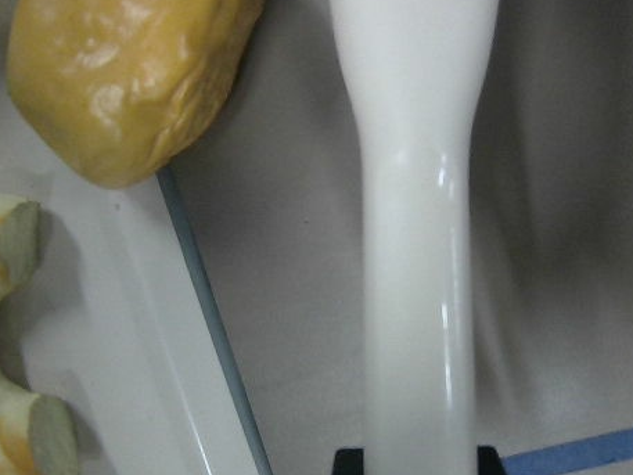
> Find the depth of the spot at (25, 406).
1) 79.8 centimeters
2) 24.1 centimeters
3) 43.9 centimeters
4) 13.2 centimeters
2)
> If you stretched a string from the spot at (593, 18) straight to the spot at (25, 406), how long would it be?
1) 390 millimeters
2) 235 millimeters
2)
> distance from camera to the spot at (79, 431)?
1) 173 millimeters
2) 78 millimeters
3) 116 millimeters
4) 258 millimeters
4)
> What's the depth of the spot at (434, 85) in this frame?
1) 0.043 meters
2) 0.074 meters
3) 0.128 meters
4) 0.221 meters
3)
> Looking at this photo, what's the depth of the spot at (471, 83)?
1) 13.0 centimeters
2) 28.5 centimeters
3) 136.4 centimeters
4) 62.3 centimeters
1)
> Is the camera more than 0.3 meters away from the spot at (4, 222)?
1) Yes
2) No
2)
